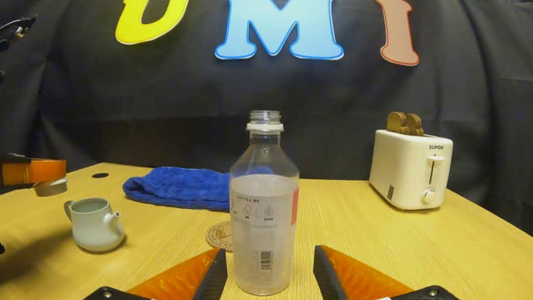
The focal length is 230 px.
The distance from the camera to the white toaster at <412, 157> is 352 mm.
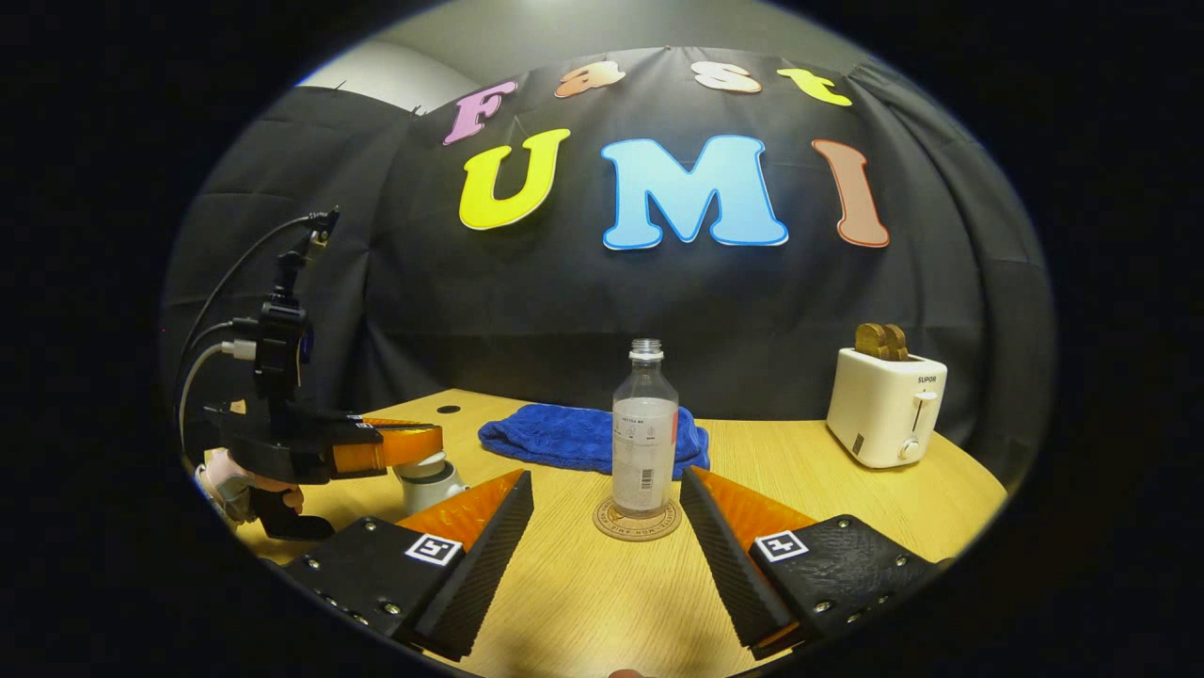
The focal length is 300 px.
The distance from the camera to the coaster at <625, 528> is 249 mm.
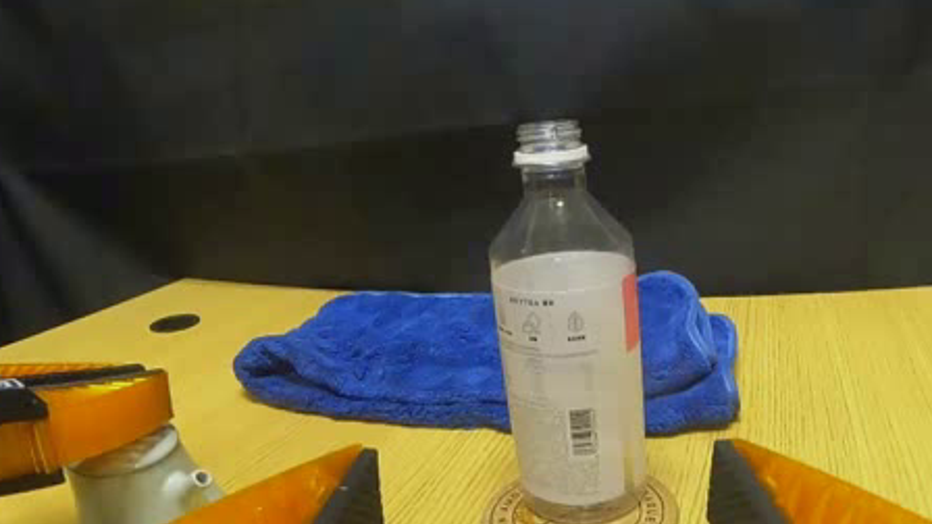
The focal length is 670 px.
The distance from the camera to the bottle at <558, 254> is 249 mm.
